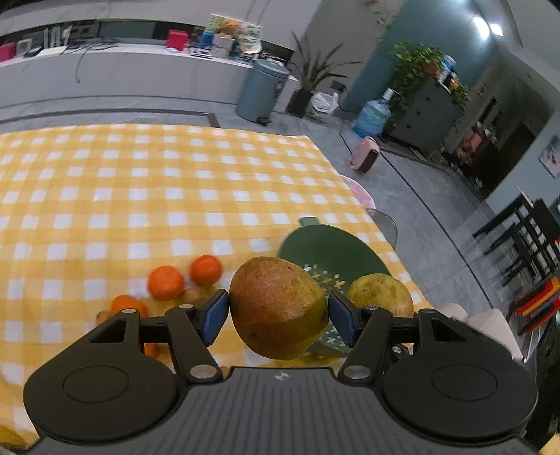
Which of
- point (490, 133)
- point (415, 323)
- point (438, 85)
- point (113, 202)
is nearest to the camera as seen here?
point (415, 323)

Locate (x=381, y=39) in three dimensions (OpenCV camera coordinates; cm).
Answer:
(94.7, -182.1, 182.4)

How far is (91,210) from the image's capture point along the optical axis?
31.4 cm

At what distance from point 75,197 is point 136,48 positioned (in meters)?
1.507

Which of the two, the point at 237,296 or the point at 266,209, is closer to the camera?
the point at 237,296

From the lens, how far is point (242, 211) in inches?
17.42

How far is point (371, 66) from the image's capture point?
2084 millimetres

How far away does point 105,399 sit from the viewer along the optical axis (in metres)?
0.041

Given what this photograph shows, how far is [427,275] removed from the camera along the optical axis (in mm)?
1311

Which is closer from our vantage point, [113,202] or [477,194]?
[113,202]

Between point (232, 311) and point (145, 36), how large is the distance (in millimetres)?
1992

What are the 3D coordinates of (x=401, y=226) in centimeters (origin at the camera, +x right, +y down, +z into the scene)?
(76.4, -3.6, 153.6)

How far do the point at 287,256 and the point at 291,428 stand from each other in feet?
0.989

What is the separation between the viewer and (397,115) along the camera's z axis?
94.59 inches

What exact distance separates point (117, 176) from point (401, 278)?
0.576 meters

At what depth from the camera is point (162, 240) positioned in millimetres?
340

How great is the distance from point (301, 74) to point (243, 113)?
2.376ft

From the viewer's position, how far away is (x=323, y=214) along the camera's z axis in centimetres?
53.1

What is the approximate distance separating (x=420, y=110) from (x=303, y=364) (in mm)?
2990

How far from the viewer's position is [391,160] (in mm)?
2321

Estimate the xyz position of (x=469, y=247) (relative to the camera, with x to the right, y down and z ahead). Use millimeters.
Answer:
(1696, 135, 1905)

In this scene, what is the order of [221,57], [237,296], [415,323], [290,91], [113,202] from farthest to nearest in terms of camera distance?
1. [290,91]
2. [221,57]
3. [113,202]
4. [237,296]
5. [415,323]

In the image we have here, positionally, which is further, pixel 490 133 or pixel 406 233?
pixel 490 133
